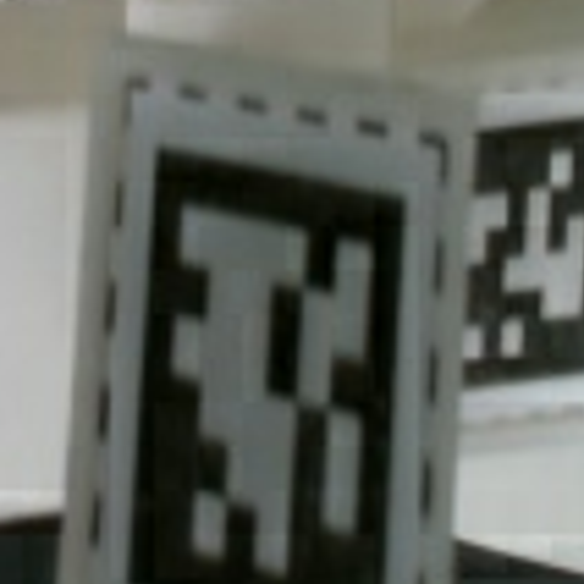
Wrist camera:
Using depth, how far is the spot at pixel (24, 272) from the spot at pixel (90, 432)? Straight line: 29 millimeters.
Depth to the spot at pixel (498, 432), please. The depth is 97 millimeters.
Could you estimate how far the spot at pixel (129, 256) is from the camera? Around 60 millimeters.
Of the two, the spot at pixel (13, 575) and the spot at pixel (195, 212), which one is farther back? The spot at pixel (13, 575), I'd say.
